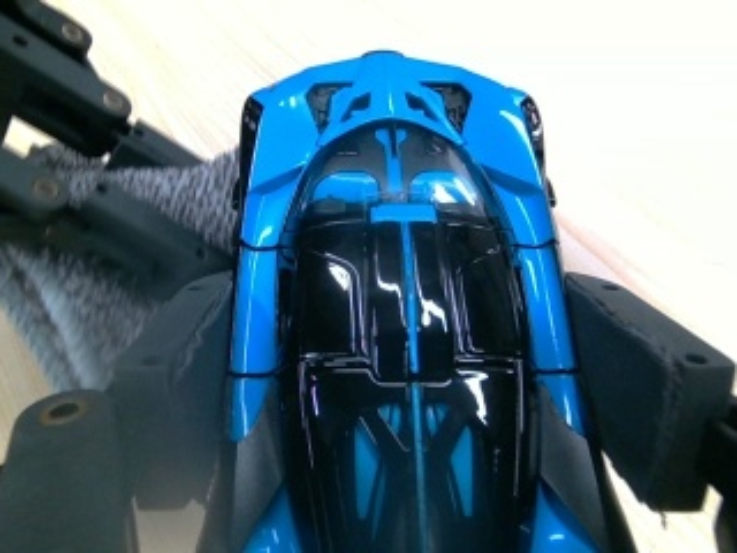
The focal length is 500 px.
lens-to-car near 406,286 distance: 8 cm.
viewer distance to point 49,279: 12 cm.
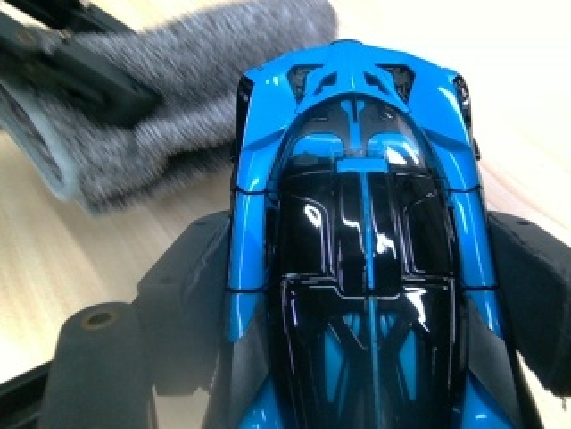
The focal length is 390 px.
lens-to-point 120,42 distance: 15 cm.
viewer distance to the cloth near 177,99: 16 cm.
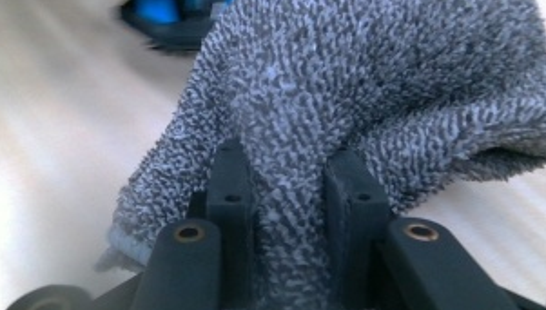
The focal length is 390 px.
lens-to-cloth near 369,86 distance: 9 cm.
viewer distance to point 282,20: 9 cm.
